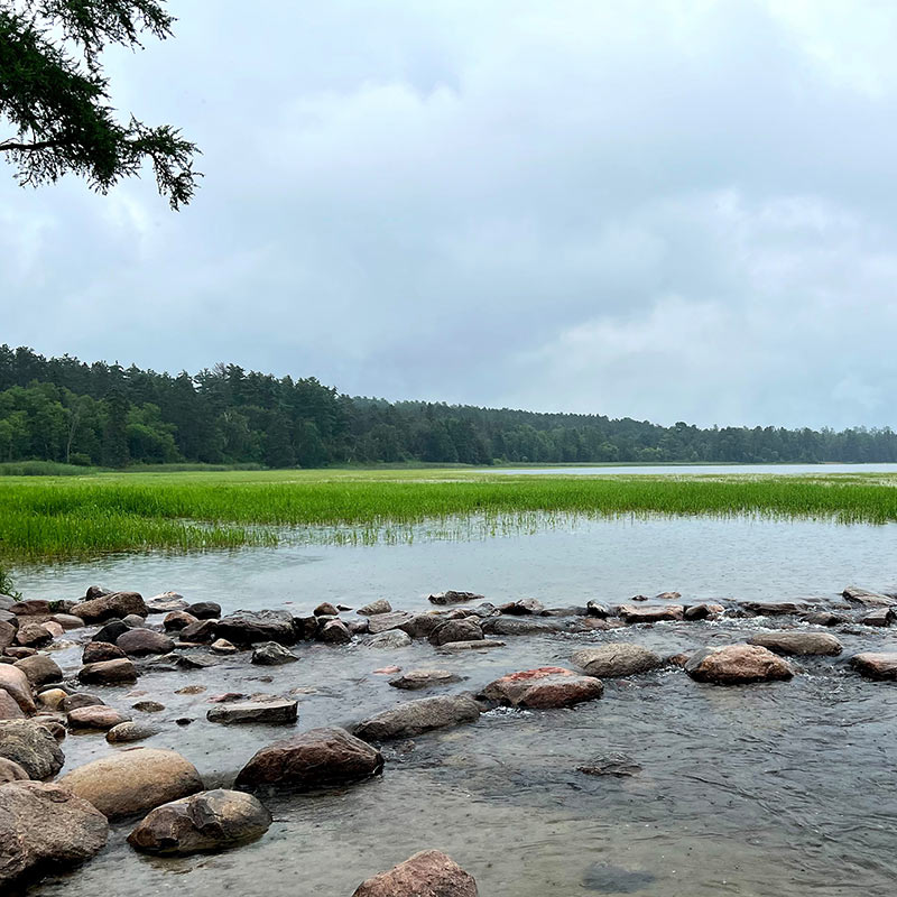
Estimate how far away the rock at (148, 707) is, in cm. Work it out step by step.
Edges: (131, 706), (164, 706)
Real size ≈ 32.3 cm
Size in pixels = 164 - 131 = 33 px
Focal length ≈ 790 px
Distance = focal length × real size / size in pixels = 790 × 32.3 / 33 = 773.2 cm
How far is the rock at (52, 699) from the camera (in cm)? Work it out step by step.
Edges: (37, 695), (68, 695)
Real size ≈ 30.9 cm
Size in pixels = 68 - 37 = 31 px
Distance = focal length × real size / size in pixels = 790 × 30.9 / 31 = 787.5 cm
